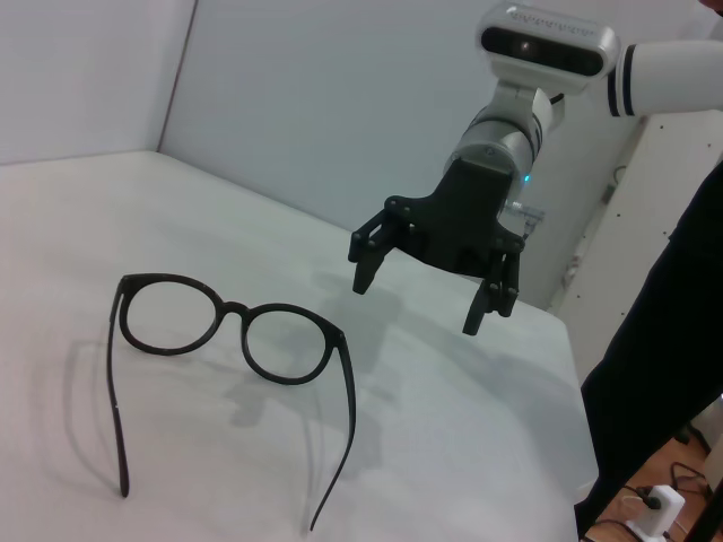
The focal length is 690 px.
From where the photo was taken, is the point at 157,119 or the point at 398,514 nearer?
the point at 398,514

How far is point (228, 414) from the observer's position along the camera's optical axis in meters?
0.41

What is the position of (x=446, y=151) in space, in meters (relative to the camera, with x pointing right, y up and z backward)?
(0.115, 0.152, -0.854)

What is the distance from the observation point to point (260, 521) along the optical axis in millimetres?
335

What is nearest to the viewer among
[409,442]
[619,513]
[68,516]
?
[68,516]

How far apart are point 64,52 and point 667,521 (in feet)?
5.39

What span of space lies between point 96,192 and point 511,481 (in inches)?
19.10

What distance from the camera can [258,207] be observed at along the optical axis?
0.86 meters

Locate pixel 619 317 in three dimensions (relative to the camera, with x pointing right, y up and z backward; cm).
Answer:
(72.8, -12.0, -190.0)

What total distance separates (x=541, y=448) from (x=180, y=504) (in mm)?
291

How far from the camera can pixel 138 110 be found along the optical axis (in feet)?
2.79

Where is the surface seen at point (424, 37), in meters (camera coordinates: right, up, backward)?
(0.084, 0.284, -0.830)

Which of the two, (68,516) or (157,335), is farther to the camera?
(157,335)

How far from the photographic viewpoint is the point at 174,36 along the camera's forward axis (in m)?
0.87

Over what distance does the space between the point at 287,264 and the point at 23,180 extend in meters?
0.26

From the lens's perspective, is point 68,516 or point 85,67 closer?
point 68,516

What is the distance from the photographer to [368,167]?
87.9 cm

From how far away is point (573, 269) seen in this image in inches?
77.60

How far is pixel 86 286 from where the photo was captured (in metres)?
0.50

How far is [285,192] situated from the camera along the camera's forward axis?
913 millimetres

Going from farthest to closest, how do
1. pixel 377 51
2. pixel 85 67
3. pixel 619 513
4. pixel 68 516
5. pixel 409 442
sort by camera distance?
pixel 619 513, pixel 377 51, pixel 85 67, pixel 409 442, pixel 68 516

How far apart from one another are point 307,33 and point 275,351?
501 millimetres

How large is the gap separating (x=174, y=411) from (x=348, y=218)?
1.764 feet
